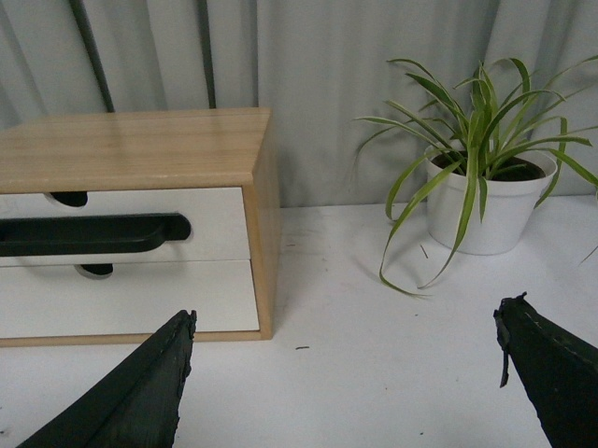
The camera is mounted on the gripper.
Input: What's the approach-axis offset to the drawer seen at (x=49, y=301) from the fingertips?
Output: roughly 231 millimetres
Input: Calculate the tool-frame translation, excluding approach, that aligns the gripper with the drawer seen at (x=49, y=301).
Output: 282 millimetres to the left and 200 millimetres down
